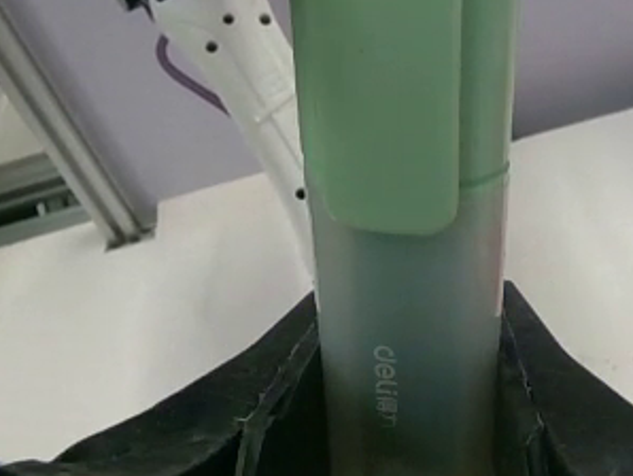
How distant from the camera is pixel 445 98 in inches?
3.42

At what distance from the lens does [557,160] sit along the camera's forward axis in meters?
0.725

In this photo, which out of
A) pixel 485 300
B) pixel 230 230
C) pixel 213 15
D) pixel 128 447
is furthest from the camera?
pixel 230 230

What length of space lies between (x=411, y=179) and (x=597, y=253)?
1.903 ft

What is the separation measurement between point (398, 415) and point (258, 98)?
405 millimetres

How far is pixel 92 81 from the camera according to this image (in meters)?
0.759

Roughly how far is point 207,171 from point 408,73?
74.9 centimetres

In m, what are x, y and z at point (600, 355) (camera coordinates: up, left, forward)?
(-0.083, -0.198, 0.567)

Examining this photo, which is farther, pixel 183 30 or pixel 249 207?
pixel 249 207

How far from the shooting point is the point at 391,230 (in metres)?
0.096

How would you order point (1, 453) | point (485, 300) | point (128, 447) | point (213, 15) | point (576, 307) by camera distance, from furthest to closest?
1. point (1, 453)
2. point (576, 307)
3. point (213, 15)
4. point (485, 300)
5. point (128, 447)

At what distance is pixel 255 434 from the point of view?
0.275 ft

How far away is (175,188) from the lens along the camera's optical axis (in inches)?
33.01

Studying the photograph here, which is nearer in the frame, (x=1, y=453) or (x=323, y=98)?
(x=323, y=98)

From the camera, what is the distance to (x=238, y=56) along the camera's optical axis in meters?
0.495

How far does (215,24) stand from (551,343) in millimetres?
418

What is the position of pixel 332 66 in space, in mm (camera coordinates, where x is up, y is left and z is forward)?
(18, -2, 87)

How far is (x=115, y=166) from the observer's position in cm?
81.2

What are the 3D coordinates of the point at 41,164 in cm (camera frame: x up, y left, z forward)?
(8.5, 30.9, 100.3)

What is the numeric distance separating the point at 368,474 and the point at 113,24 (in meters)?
0.666

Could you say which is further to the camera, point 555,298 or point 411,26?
point 555,298

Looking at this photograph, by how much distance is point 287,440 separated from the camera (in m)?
0.092
